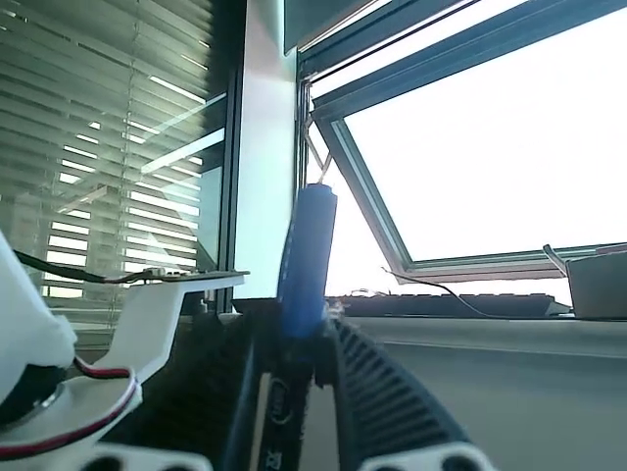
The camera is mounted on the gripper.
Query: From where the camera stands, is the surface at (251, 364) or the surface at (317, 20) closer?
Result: The surface at (251, 364)
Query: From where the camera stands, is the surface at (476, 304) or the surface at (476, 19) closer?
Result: The surface at (476, 304)
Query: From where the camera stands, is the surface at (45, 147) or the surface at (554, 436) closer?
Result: The surface at (554, 436)
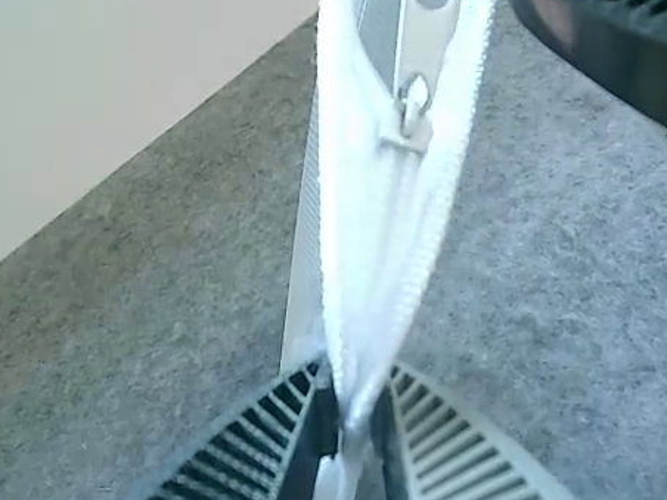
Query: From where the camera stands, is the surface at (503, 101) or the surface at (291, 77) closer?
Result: The surface at (503, 101)
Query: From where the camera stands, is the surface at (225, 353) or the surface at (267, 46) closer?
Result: The surface at (225, 353)
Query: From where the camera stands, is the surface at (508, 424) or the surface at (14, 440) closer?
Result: The surface at (508, 424)
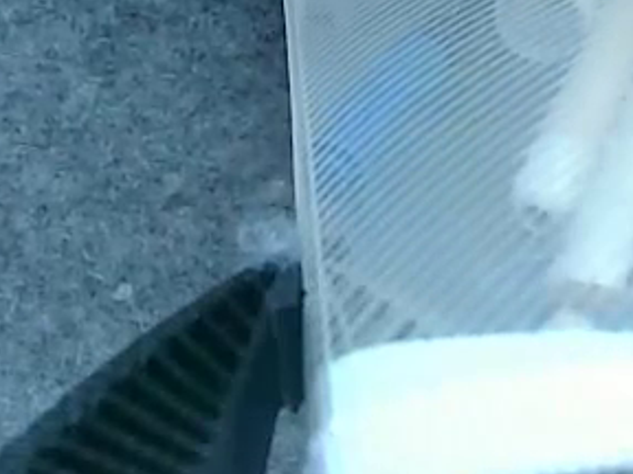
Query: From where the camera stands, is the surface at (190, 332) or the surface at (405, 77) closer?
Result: The surface at (190, 332)
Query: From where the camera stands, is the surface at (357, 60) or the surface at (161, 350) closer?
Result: The surface at (161, 350)
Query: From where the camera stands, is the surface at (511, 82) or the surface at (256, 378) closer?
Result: The surface at (256, 378)
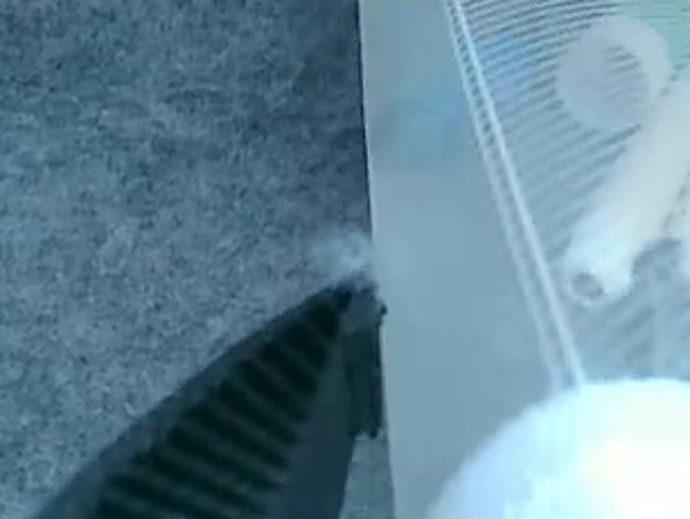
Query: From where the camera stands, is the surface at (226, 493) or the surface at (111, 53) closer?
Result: The surface at (226, 493)
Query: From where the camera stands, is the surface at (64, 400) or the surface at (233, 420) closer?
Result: The surface at (233, 420)
